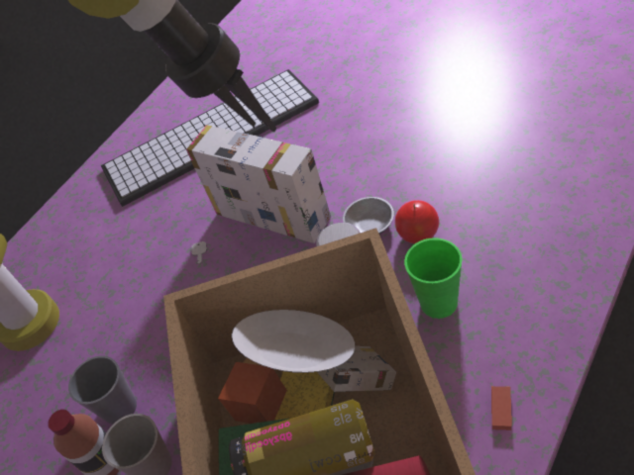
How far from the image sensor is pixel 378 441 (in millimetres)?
938

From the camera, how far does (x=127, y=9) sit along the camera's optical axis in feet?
2.246

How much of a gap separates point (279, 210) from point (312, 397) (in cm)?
33.0

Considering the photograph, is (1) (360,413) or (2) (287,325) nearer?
(1) (360,413)

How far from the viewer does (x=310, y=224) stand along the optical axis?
1155mm

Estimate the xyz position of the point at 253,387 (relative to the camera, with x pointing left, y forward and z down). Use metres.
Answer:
(0.078, 0.866, 0.183)

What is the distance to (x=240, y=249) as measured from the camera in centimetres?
121.0

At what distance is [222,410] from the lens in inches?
40.02

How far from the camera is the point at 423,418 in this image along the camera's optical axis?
0.946 m

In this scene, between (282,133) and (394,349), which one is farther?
(282,133)

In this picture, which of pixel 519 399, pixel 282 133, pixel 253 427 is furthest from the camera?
pixel 282 133

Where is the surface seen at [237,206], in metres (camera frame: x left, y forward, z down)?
(0.136, 1.216, -0.053)

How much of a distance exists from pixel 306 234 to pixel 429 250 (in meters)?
0.236

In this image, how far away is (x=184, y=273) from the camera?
3.943 ft

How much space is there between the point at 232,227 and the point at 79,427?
17.75 inches

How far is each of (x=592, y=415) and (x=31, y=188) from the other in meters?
2.027

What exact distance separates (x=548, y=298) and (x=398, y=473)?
399 mm

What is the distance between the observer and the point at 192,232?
4.136 ft

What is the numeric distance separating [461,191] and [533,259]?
0.182 metres

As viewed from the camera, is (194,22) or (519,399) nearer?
(194,22)

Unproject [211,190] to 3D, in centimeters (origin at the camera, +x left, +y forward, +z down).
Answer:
(18.1, 121.8, -8.0)

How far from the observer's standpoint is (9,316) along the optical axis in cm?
112.7

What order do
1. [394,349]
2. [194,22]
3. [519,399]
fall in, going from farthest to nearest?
[394,349] → [519,399] → [194,22]
